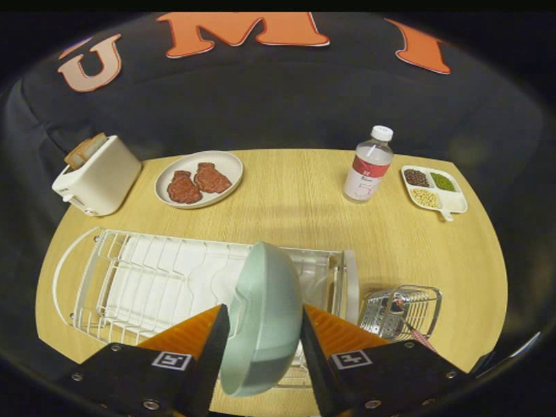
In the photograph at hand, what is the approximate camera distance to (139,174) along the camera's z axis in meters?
0.512

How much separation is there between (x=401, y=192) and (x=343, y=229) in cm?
17.1

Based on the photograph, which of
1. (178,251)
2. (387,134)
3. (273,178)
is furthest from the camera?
(273,178)

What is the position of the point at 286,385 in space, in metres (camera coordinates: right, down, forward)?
(0.021, 0.280, 0.219)

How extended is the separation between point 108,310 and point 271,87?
63.5cm

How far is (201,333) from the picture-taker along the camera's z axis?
0.313ft

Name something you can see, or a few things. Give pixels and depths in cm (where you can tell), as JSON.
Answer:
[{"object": "white toaster", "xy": [99, 178], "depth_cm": 36.8}, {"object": "clear bottle", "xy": [368, 165]}, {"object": "white wire dish rack", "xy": [133, 284]}, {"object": "round wooden table", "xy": [291, 195], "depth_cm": 43.0}, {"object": "pale green plate", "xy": [268, 271]}, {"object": "small metal mesh basket", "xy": [408, 308]}]

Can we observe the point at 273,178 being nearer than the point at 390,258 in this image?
No

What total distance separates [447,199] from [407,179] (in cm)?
10.5

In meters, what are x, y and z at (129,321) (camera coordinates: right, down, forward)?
(-0.258, 0.223, 0.282)

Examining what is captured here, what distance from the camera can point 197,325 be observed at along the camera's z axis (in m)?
0.104

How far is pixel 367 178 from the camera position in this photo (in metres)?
0.344

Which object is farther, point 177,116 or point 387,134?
point 177,116

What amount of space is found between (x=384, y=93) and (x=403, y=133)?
0.135 meters

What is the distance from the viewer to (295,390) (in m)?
0.216

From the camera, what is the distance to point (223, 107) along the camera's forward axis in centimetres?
49.5

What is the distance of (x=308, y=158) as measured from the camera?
1.615 ft

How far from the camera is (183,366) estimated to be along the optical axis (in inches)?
2.33
